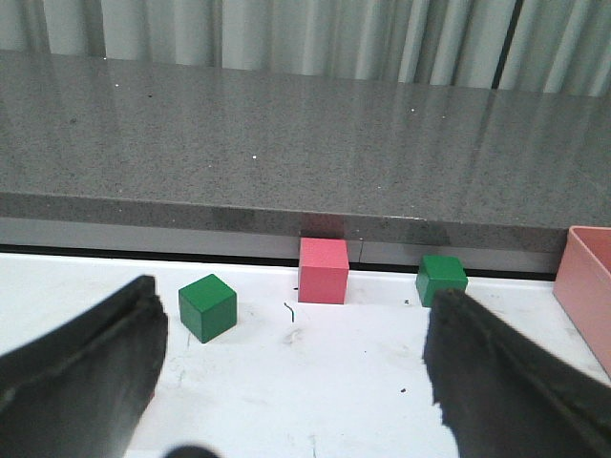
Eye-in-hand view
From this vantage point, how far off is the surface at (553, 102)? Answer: 1099 mm
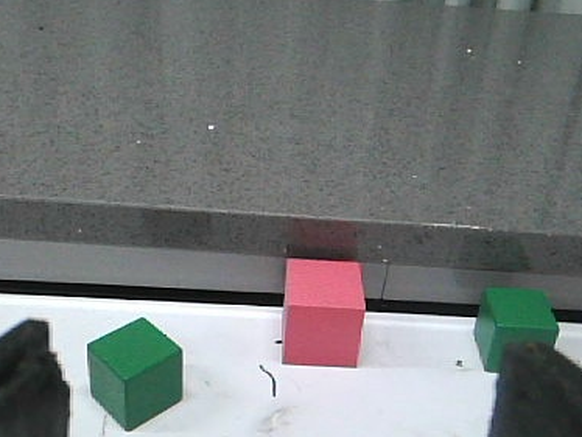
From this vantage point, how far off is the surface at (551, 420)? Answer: 94 mm
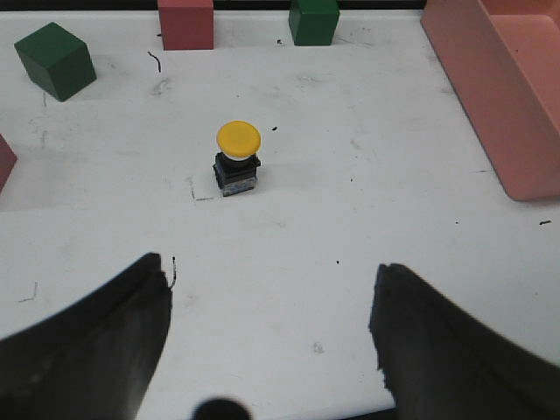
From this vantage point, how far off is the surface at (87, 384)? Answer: 76 mm
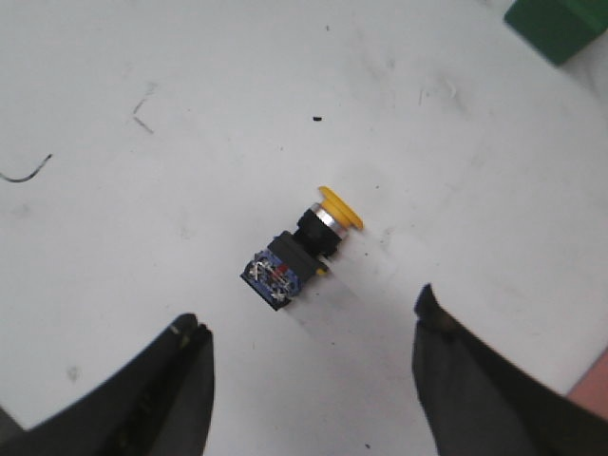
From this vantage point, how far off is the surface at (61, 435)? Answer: 67 mm
